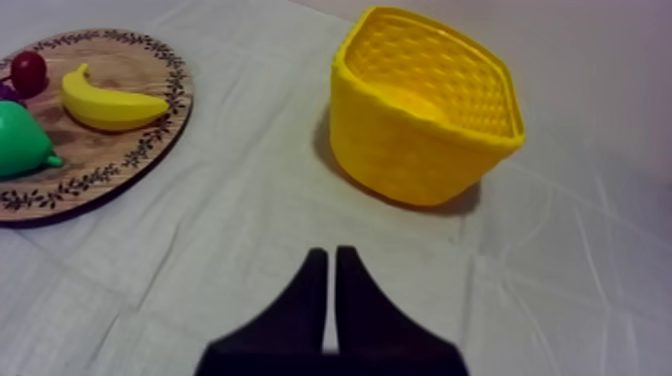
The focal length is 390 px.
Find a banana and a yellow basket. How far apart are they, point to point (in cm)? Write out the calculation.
Banana: at (113, 110), depth ≈ 29.7 cm
Yellow basket: at (425, 127), depth ≈ 28.4 cm
Offset across the image ≈ 26.8 cm
Depth offset = 29.7 − 28.4 = 1.3 cm
Straight-line distance = √(offset across the image² + depth offset²) = √(26.8² + 1.3²) = 26.8 cm
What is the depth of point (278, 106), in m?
0.407
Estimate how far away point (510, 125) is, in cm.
34.4
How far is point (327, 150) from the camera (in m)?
0.384
